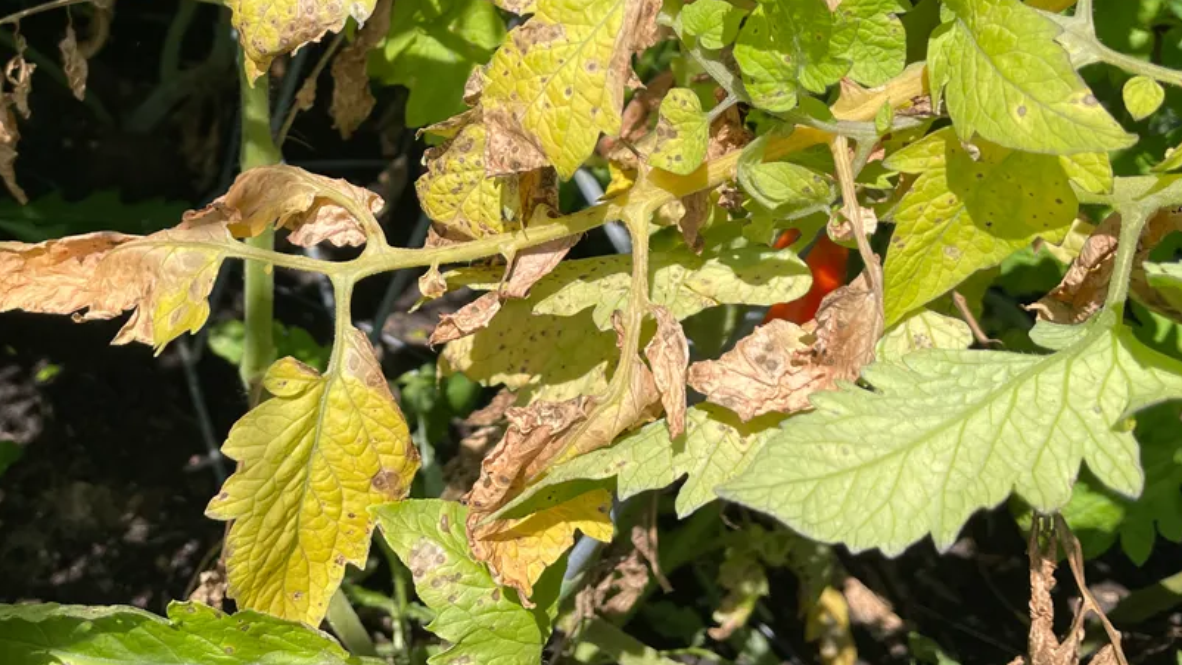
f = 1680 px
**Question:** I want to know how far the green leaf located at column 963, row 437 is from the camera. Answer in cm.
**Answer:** The depth of the green leaf located at column 963, row 437 is 35.4 cm.

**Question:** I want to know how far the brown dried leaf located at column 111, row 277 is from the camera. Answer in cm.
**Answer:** The depth of the brown dried leaf located at column 111, row 277 is 39.8 cm.

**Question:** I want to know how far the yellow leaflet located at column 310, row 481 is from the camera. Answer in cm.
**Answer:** The depth of the yellow leaflet located at column 310, row 481 is 41.6 cm.

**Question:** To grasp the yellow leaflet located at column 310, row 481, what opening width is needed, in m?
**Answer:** For the yellow leaflet located at column 310, row 481, the width is 0.044 m.

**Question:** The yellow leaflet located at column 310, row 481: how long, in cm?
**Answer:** Along its longest axis, the yellow leaflet located at column 310, row 481 measures 7.3 cm.

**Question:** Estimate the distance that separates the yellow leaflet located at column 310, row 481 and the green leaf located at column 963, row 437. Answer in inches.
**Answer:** The distance separating the yellow leaflet located at column 310, row 481 and the green leaf located at column 963, row 437 is roughly 6.2 in.

